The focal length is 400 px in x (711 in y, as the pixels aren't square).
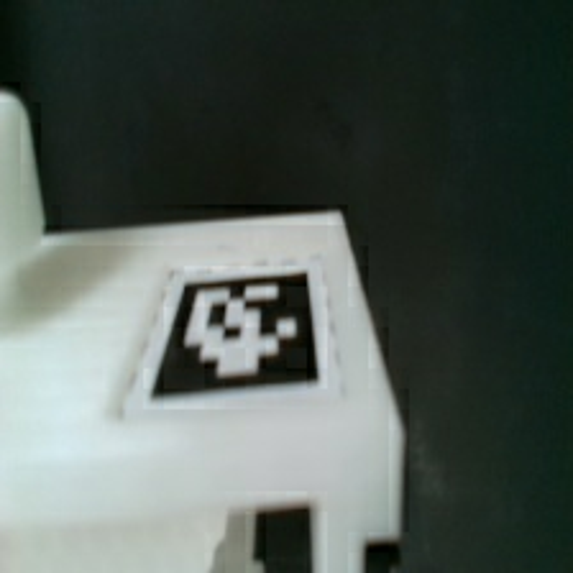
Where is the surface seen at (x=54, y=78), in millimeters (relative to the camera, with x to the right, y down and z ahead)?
(-73, -36, 126)

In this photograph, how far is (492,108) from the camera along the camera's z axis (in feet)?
0.417

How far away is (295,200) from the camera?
13.3 cm

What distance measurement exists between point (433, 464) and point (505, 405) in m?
0.028

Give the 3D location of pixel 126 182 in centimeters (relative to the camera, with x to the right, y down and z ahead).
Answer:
(-5.4, -1.8, 13.2)

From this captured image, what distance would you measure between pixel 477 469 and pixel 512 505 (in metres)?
0.018

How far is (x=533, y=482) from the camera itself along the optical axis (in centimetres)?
15.5

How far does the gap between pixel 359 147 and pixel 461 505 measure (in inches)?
3.54

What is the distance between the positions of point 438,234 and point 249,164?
0.211ft

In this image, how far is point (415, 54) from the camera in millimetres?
124

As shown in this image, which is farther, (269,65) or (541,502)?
(541,502)

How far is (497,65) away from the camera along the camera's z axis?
0.125 meters

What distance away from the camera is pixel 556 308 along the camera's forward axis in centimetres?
14.1

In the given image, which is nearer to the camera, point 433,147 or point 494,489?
point 433,147

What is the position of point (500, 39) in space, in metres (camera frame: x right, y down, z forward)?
(0.064, -0.041, 0.123)

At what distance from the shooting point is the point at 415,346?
0.144 m

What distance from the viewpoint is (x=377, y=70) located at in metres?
0.125

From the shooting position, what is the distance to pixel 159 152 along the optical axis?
0.130 m

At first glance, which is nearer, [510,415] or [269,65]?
[269,65]

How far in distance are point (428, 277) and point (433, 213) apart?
13mm

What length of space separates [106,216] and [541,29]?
0.462 ft
